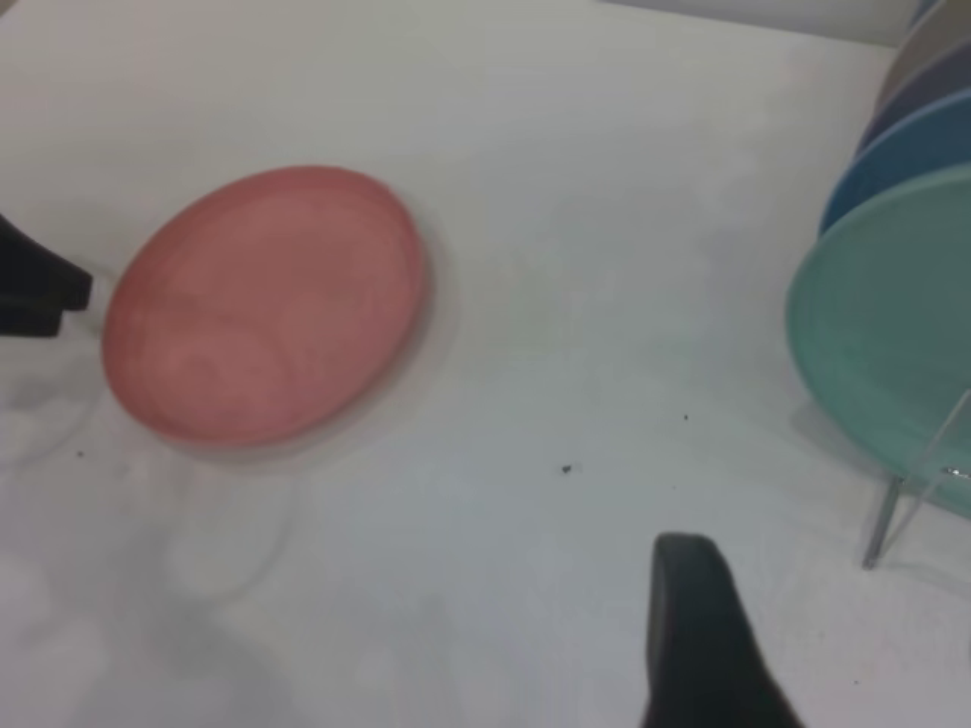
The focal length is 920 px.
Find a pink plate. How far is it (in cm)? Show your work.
Pixel: (267, 304)
Opposite edges: (128, 410), (401, 205)
Span in pixels = √((401 - 128)² + (410 - 205)²) = 341 px
True span ≈ 20.5 cm
Distance from the camera = focal length · true span / span in pixels = 920 · 20.5 / 341 = 55.3 cm
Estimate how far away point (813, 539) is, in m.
0.420
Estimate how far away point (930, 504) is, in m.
0.415
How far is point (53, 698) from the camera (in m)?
0.470
